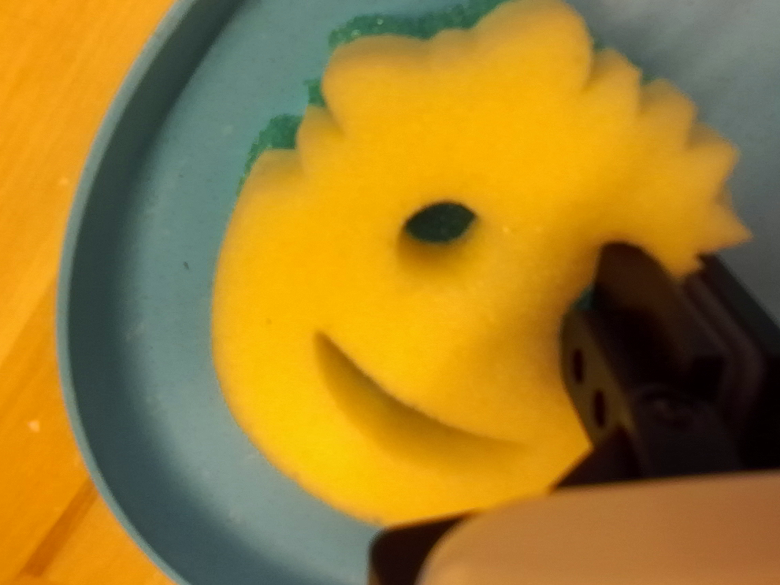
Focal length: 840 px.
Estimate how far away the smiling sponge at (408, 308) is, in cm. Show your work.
Actual size ≈ 9.6 cm
Edges: (285, 473), (604, 49)
Size in the image = √((604 - 285)² + (473 - 49)²) = 531 px
Depth = focal length · actual size / size in the image = 840 · 9.6 / 531 = 15.2 cm
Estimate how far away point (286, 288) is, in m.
0.150
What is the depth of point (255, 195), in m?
0.145
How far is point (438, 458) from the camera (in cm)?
16.7
